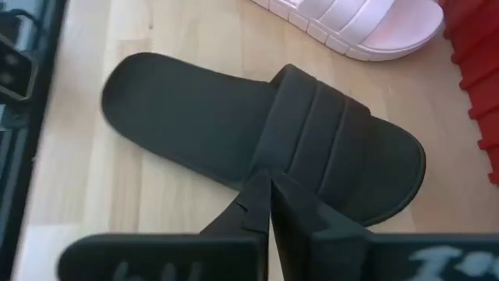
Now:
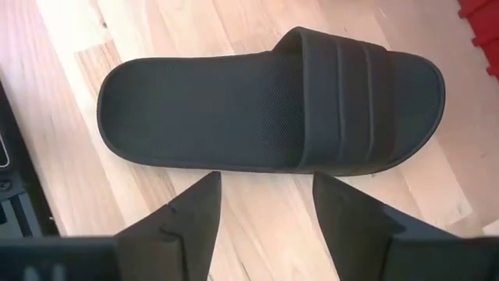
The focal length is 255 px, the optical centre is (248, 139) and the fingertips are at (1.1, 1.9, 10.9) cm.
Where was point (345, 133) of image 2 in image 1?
[296, 164]
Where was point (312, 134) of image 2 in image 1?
[262, 151]
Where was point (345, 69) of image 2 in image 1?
[316, 110]
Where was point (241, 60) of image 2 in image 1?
[239, 81]
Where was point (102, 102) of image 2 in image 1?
[112, 76]
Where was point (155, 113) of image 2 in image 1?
[148, 99]
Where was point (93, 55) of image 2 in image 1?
[131, 45]
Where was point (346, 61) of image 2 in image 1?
[319, 103]
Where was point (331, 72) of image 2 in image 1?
[302, 108]
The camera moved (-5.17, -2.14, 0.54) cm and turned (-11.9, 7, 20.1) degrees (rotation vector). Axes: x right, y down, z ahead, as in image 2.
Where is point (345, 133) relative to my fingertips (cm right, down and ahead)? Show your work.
In image 1: (296, 164)
Lens distortion: small
With the camera's turn undone = (296, 164) rotated by (11.9, -7, -20.1) degrees = (261, 99)
Parallax in x = 261 − 345 = -84 px
Pixels from centre = 261 − 248 = 13 px
Depth = (focal length × move right − pixels from centre × move ahead) ÷ parallax = (255 × (-5.17) − 13 × 0.54) ÷ (-84) = (-1318.35 − 7.02) ÷ (-84) = -1325.37 ÷ (-84) = 15.8 cm
Right of the camera = (x − centre x) × depth ÷ focal length = (345 − 248) × 15.8 ÷ 255 = 6.0 cm
Down from the camera = (y − centre y) × depth ÷ focal length = (133 − 139) × 15.8 ÷ 255 = -0.4 cm
From the fingertips = (right, down, depth) − fingertips = (6.0, -0.4, 15.8) − (1.1, 1.9, 10.9) = (4.9, -2.3, 4.9) cm
Is that point where the fingertips would close? no
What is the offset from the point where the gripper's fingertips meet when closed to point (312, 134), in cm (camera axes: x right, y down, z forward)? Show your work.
In image 1: (262, 151)
Lens distortion: small
With the camera's turn undone = (262, 151) rotated by (11.9, -7, -20.1) degrees = (225, 99)
Parallax in x = 225 − 312 = -87 px
Pixels from centre = 225 − 248 = -23 px
Depth = (focal length × move right − pixels from centre × move ahead) ÷ parallax = (255 × (-5.17) − (-23) × 0.54) ÷ (-87) = (-1318.35 − (-12.42)) ÷ (-87) = -1305.93 ÷ (-87) = 15.0 cm
Right of the camera = (x − centre x) × depth ÷ focal length = (312 − 248) × 15.0 ÷ 255 = 3.8 cm
Down from the camera = (y − centre y) × depth ÷ focal length = (134 − 139) × 15.0 ÷ 255 = -0.3 cm
From the fingertips = (right, down, depth) − fingertips = (3.8, -0.3, 15.0) − (1.1, 1.9, 10.9) = (2.7, -2.2, 4.1) cm
Is that point where the fingertips would close? no
